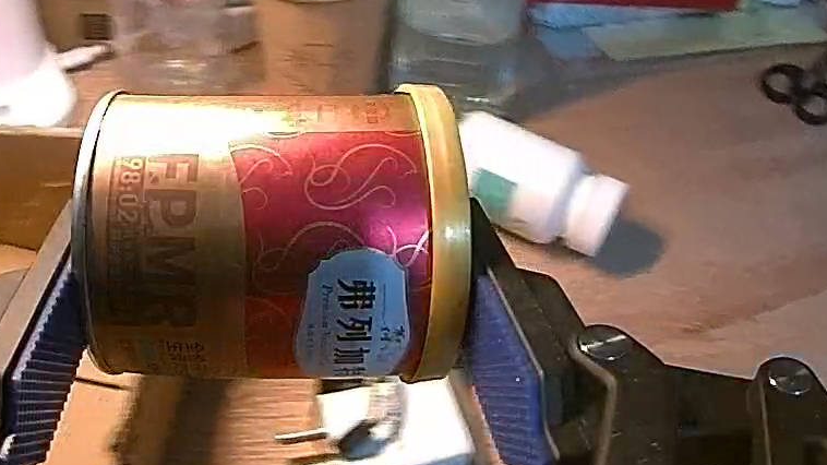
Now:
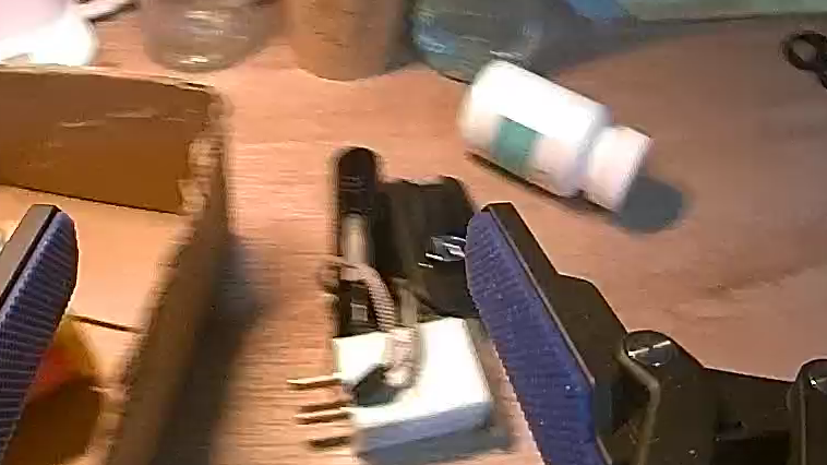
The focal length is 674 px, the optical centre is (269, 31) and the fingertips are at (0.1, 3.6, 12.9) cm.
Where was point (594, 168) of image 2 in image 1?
[572, 216]
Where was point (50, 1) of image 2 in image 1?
[28, 52]
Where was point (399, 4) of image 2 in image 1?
[376, 53]
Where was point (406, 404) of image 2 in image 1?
[391, 456]
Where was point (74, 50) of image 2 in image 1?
[53, 106]
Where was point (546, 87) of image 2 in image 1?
[523, 137]
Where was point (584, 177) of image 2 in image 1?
[562, 225]
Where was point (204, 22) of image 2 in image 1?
[181, 71]
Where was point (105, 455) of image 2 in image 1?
out of view
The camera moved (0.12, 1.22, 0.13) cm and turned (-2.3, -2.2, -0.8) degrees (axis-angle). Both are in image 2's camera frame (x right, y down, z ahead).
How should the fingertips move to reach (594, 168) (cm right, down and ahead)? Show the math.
In image 1: (572, 216)
Lens distortion: too large to triangulate
Depth ≈ 23.8 cm
Right of the camera ≈ 12.7 cm
Down from the camera ≈ 5.3 cm
From the fingertips = (right, down, depth) - fingertips = (12.7, 5.3, 23.8) - (0.1, 3.6, 12.9) = (12.6, 1.7, 10.9) cm
Between the fingers? no
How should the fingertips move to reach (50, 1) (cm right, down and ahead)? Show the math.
In image 1: (28, 52)
Lens distortion: too large to triangulate
Depth ≈ 35.5 cm
Right of the camera ≈ -12.0 cm
Down from the camera ≈ -1.7 cm
From the fingertips = (right, down, depth) - fingertips = (-12.0, -1.7, 35.5) - (0.1, 3.6, 12.9) = (-12.1, -5.3, 22.6) cm
Between the fingers? no
